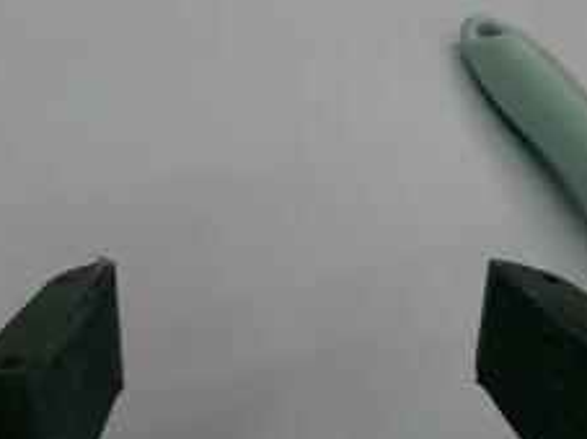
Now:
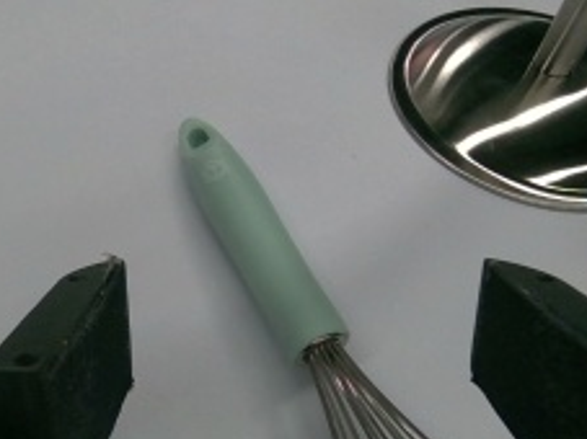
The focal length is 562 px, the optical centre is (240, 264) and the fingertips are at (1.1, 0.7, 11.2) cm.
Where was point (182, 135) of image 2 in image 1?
[466, 29]
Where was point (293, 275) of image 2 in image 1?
out of view
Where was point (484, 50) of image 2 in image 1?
out of view
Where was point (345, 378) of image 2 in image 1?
out of view
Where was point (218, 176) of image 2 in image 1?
[521, 59]
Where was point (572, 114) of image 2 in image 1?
out of view
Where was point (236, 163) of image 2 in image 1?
[538, 51]
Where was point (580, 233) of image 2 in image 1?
out of view
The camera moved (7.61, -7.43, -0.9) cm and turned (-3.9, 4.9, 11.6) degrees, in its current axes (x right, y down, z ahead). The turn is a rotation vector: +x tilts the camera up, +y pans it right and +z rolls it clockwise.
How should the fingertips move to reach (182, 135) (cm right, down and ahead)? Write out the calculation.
Same point in image 1: (466, 29)
Lens distortion: small
With the camera's turn undone = (466, 29) rotated by (3.9, -4.9, -11.6) degrees = (363, -47)
Disparity in y = -47 - 135 = -182 px
Pixels from centre = -47 - 264 = -311 px
Depth = (focal length * move down - pixels from centre * move ahead) / disparity = (562 * (-7.43) - (-311) * (-0.9)) / (-182) = (-4175.66 - 279.9) / (-182) = -4455.56 / (-182) = 24.5 cm
Right of the camera = (x - centre x) * depth / focal length = (182 - 240) * 24.5 / 562 = -2.5 cm
Down from the camera = (y - centre y) * depth / focal length = (135 - 264) * 24.5 / 562 = -5.6 cm
Offset = (right, down, depth) - fingertips = (-2.5, -5.6, 24.5) - (1.1, 0.7, 11.2) = (-3.6, -6.3, 13.3) cm
Between the fingers? no
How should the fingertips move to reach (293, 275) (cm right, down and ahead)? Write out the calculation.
Same point in image 1: out of view, so can't triangulate
Depth by eye ~ 19.0 cm
Right of the camera = (x - centre x) * depth / focal length = (293 - 240) * 19.0 / 562 = 1.8 cm
Down from the camera = (y - centre y) * depth / focal length = (275 - 264) * 19.0 / 562 = 0.4 cm
Offset = (right, down, depth) - fingertips = (1.8, 0.4, 19.0) - (1.1, 0.7, 11.2) = (0.7, -0.3, 7.8) cm
Between the fingers? no
